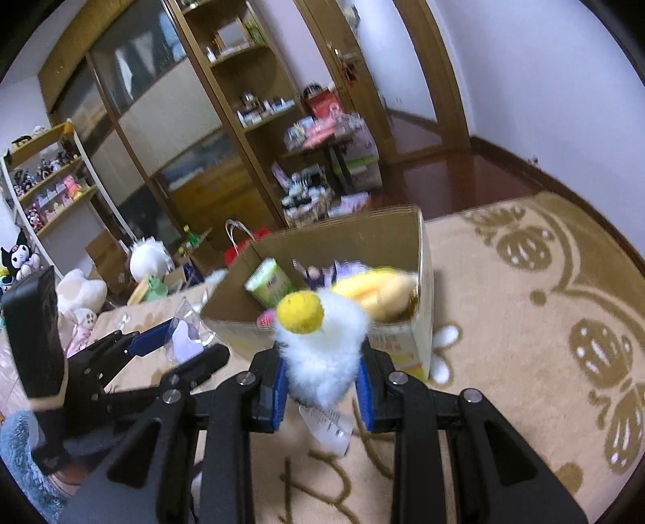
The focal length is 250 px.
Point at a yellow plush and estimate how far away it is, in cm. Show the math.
Location: (375, 290)
Edge pixels: (359, 273), (407, 308)
Size in the image = √((407 - 359)² + (308 - 273)²) = 59 px
Real size ≈ 4.1 cm
Distance from the camera = focal length × real size / size in the image = 250 × 4.1 / 59 = 17.4 cm
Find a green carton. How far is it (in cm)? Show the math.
Location: (272, 284)
Edge pixels: (253, 296), (284, 271)
Size in the image = √((284 - 253)² + (296 - 271)²) = 40 px
Real size ≈ 5.6 cm
Distance from the camera = focal length × real size / size in the image = 250 × 5.6 / 40 = 35.0 cm
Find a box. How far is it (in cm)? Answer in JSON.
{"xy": [423, 258], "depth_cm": 19.6}
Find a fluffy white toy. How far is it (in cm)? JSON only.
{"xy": [325, 351], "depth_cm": 8.8}
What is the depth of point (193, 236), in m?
1.242
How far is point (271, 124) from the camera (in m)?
1.283
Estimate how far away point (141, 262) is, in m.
0.959
